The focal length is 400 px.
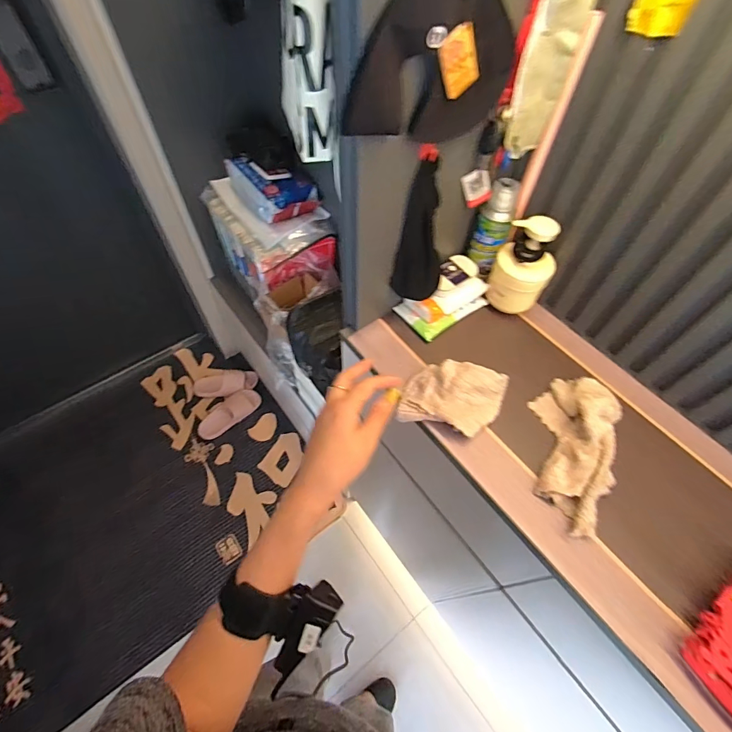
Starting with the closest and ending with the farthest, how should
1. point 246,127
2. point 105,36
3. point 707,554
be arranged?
point 707,554 < point 105,36 < point 246,127

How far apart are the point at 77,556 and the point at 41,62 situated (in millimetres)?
1409

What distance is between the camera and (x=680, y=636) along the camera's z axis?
389 millimetres

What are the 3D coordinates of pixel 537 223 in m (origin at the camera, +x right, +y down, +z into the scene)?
(0.218, -0.182, 0.504)

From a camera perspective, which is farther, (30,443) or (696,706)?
(30,443)

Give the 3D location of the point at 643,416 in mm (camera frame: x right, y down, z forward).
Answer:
(365, 66, 521)

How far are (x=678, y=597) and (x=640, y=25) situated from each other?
56.0 centimetres

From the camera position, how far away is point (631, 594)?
1.352 ft

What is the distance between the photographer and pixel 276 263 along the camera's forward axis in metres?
1.014

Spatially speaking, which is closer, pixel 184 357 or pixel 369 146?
pixel 369 146

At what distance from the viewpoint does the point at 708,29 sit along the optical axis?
32.9 centimetres

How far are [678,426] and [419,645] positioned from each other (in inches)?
38.93

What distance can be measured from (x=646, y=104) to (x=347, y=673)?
132.7 centimetres

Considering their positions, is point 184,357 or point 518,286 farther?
point 184,357

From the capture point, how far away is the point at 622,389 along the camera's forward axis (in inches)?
21.18

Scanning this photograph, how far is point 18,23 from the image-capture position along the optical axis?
829 mm

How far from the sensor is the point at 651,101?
38.6 centimetres

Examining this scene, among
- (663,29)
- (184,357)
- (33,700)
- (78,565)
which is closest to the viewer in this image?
(663,29)

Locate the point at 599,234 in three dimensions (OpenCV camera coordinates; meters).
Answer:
(0.293, -0.165, 0.497)

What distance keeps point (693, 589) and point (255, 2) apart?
1.237 metres

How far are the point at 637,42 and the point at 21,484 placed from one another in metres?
1.926

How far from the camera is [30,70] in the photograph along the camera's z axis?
2.916 ft

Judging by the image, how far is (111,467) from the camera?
1.459 metres
